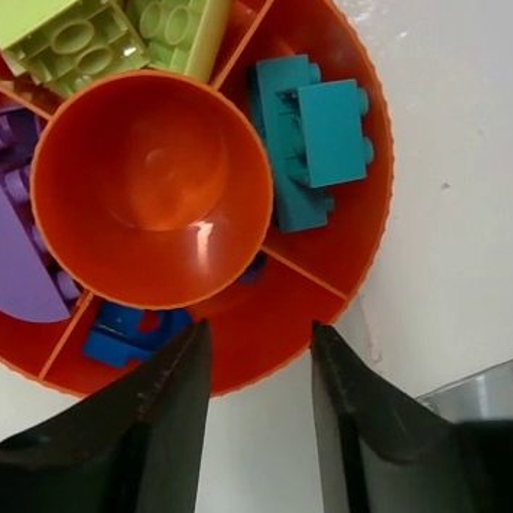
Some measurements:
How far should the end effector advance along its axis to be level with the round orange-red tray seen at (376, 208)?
2 in

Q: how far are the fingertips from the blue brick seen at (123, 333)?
3 in

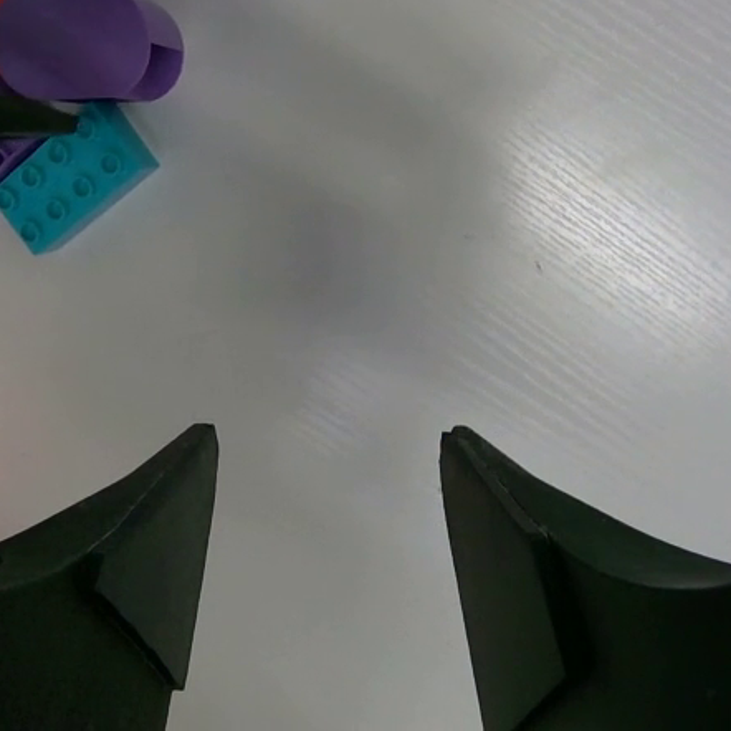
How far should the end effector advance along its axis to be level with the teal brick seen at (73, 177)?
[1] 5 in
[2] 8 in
1

